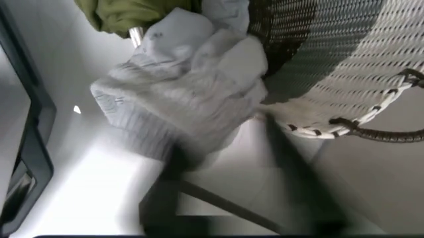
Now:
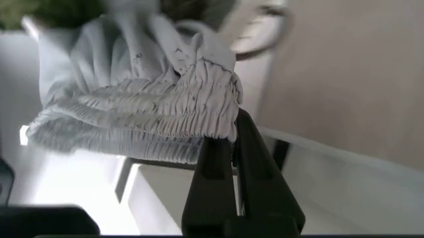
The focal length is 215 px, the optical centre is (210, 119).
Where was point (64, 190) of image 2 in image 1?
[92, 188]
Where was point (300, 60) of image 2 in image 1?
[382, 125]
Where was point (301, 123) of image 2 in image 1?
[365, 198]
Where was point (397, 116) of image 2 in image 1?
out of view
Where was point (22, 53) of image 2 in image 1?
[103, 43]
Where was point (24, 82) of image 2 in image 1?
[95, 71]
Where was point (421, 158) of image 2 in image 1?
out of view
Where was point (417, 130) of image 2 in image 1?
out of view
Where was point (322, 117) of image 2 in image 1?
[398, 203]
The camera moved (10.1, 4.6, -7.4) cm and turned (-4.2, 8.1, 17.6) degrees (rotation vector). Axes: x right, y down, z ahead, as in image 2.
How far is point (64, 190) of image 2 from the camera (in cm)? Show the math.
Match in image 1: (92, 188)
Lens distortion: small
Corrected for the turn = (92, 188) rotated by (4.2, -8.1, -17.6) degrees = (80, 215)
Parallax in y = 215 - 190 = 25 px
Pixels from centre = 215 - 119 = 96 px
Depth = (focal length * move down - pixels from centre * move ahead) / parallax = (215 * 4.6 - 96 * (-7.4)) / 25 = (989 - (-710.4)) / 25 = 1699.4 / 25 = 68.0 cm
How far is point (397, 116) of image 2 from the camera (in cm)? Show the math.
Match in image 1: out of view, so can't triangulate
Estimated depth ~ 67.5 cm
